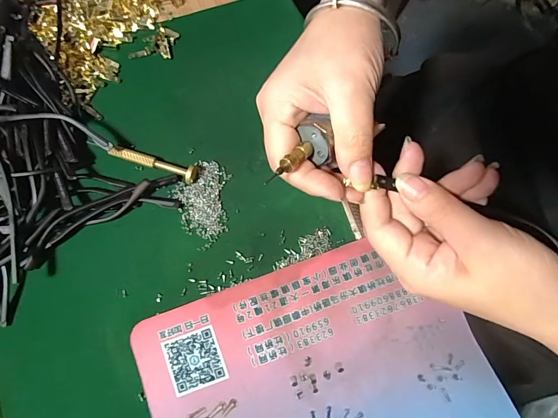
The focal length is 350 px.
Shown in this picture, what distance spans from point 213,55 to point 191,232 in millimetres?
158

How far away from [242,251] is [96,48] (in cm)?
21.8

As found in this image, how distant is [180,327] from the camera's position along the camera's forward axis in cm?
24.8

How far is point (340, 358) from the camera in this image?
0.837 feet

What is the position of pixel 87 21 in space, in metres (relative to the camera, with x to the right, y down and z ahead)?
(-0.168, -0.165, 0.292)

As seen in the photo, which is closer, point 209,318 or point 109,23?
point 209,318

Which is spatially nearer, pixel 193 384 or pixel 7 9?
pixel 193 384

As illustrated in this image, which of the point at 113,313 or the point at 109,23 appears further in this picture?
the point at 109,23

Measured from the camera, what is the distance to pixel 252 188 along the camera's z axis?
11.04 inches

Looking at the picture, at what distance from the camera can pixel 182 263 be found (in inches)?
10.37

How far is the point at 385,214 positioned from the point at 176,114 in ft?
0.624

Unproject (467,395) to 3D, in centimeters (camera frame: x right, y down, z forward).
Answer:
(13.1, 13.1, 25.7)

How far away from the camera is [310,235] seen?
27.6 centimetres

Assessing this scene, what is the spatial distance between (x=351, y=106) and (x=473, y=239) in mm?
91

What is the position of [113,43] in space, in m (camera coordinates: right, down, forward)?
(-0.146, -0.146, 0.296)

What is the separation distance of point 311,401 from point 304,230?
12.2cm

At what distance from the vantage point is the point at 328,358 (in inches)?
10.03

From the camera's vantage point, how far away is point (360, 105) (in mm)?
184

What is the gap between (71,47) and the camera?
284 millimetres

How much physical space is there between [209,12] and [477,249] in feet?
0.941

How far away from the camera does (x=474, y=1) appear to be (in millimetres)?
1309
